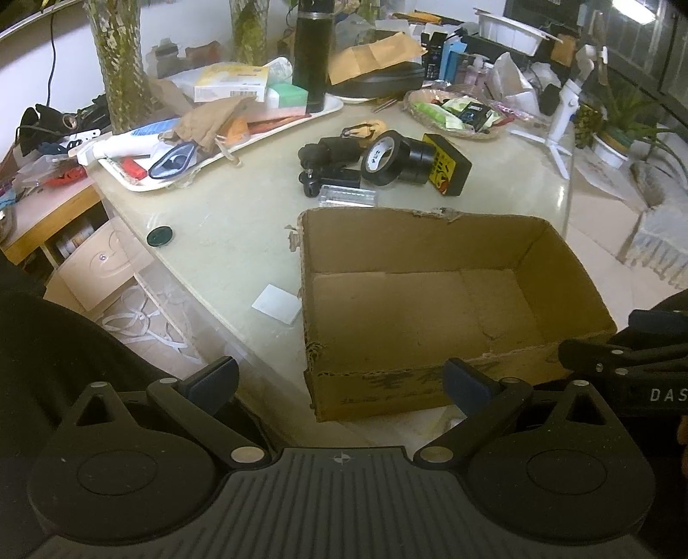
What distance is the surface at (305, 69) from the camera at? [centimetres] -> 47.1 centimetres
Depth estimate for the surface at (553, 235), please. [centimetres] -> 24.9 centimetres
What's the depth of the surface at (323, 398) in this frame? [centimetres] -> 16.9 centimetres
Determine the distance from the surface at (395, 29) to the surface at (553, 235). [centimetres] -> 75.9 centimetres
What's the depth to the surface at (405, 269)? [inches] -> 11.5 inches
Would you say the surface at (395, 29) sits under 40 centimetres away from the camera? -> no
